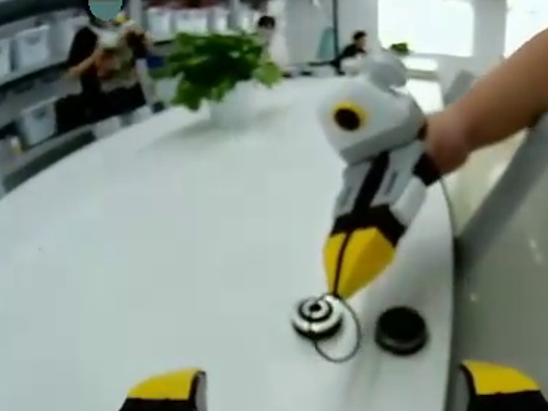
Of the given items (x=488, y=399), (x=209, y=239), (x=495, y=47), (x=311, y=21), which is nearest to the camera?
(x=488, y=399)

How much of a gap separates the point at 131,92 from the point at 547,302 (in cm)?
178.1

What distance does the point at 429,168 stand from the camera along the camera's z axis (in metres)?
0.213

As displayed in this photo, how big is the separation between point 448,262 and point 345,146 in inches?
6.82

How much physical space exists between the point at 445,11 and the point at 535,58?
4801mm

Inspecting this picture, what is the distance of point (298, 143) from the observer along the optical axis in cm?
67.3

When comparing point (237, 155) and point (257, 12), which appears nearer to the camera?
point (237, 155)

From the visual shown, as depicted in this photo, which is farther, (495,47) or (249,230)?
(495,47)

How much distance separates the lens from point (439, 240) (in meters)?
0.330

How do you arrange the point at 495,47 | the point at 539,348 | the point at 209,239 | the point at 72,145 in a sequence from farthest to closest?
the point at 495,47
the point at 72,145
the point at 209,239
the point at 539,348

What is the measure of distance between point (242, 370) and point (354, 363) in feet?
0.293

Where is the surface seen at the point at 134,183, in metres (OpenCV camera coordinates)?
(-0.289, -0.049, 0.606)

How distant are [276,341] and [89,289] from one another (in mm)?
250

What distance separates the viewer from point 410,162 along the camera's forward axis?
0.686 feet

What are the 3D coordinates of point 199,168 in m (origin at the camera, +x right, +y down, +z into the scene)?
(-0.150, -0.074, 0.616)

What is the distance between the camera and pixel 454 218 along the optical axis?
0.377 m

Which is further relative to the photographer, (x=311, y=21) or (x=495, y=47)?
(x=311, y=21)

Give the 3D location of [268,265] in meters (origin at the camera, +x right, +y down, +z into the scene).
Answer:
(-0.006, 0.064, 0.334)

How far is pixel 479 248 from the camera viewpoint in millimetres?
300

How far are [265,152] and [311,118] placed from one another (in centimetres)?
28.1

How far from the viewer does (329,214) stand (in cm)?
40.9

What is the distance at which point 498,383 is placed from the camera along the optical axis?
0.069 metres

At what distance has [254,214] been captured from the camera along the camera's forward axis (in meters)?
0.432
